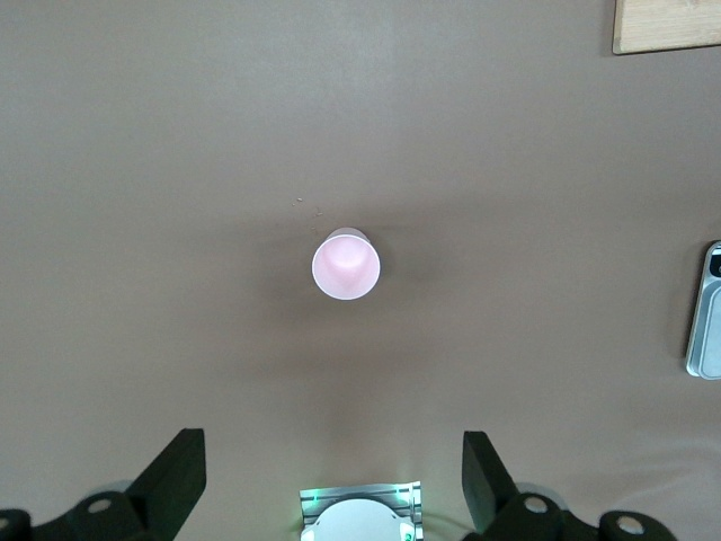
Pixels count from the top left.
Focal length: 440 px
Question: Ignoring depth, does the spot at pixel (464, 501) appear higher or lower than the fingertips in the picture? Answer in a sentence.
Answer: In the picture, the spot at pixel (464, 501) appears lower than the fingertips.

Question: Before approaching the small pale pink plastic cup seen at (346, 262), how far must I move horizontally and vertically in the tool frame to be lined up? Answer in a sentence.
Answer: Move 1.2 centimetres to the left and 4.6 centimetres up.

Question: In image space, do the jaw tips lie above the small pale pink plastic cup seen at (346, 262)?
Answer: No.

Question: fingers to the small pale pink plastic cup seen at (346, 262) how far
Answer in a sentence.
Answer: I'd put it at 38.1 centimetres.

